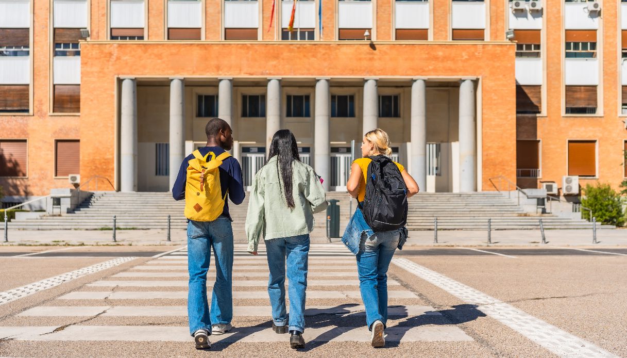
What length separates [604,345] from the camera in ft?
16.9

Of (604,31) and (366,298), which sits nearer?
(366,298)

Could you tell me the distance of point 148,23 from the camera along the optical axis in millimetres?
39406

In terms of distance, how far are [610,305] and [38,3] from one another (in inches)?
1653

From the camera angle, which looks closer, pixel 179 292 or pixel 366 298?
pixel 366 298

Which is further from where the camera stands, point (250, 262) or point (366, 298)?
point (250, 262)

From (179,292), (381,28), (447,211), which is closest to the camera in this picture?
(179,292)

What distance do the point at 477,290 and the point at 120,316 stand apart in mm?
4588

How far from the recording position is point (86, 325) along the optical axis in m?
5.98

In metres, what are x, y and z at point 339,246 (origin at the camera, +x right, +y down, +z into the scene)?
(0.77, 1.98, 18.42)

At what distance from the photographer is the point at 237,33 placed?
39594 mm

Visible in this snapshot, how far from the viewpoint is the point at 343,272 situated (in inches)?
424

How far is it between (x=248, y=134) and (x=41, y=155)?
44.6ft

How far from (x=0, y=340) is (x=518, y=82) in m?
39.6

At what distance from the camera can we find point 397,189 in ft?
17.4

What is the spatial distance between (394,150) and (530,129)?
8.87 meters

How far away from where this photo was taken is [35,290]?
27.3 feet

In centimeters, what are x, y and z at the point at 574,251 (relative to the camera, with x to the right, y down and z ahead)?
(677, 188, 1620)

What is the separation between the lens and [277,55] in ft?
122

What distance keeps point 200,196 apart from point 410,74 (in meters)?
33.3

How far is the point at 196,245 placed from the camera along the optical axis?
17.2 feet

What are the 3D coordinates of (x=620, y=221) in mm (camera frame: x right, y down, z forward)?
(15156, 2076, 30906)

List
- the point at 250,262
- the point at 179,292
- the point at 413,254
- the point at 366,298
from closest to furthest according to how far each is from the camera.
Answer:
1. the point at 366,298
2. the point at 179,292
3. the point at 250,262
4. the point at 413,254
